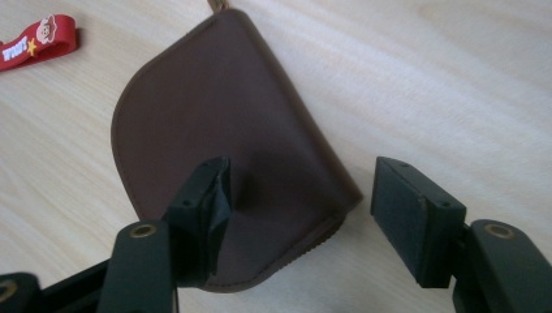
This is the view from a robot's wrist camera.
Operator: Along the viewing direction, how far away is the pouch at (228, 142)? I need it in m.
Robot: 0.123 meters.
Operator: Along the viewing direction, how far away is the red strap keychain at (35, 41)? I need it in m.
Robot: 0.169 meters.
Operator: Along the viewing direction, how far away is the spot at pixel (223, 51)? I need it in m.
Robot: 0.125 meters.
